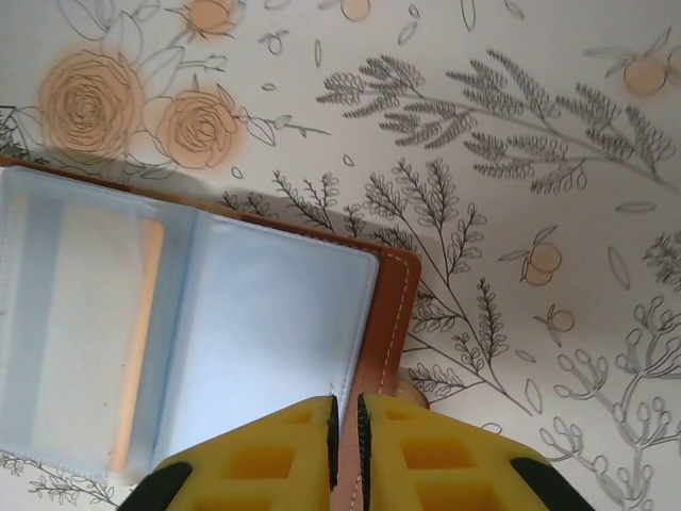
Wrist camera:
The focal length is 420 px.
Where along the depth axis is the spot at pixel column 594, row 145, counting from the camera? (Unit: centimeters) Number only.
12.4

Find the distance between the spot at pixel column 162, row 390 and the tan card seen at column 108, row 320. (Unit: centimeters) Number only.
2.9

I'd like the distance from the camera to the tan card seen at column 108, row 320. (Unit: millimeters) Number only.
136

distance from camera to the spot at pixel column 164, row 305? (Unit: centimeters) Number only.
13.4

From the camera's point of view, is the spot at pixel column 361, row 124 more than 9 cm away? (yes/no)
yes

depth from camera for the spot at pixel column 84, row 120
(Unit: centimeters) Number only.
14.5

